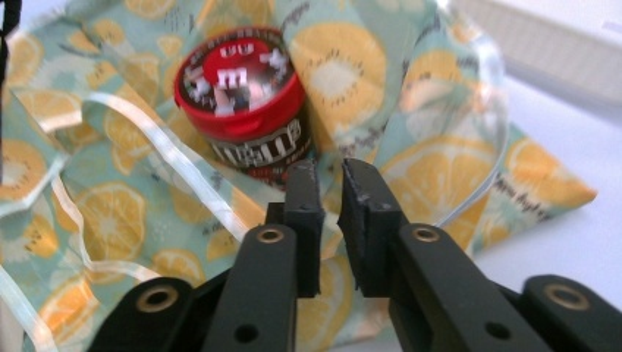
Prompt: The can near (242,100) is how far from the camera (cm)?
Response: 14 cm

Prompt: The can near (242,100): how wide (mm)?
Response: 52 mm

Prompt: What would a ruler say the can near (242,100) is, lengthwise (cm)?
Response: 8 cm

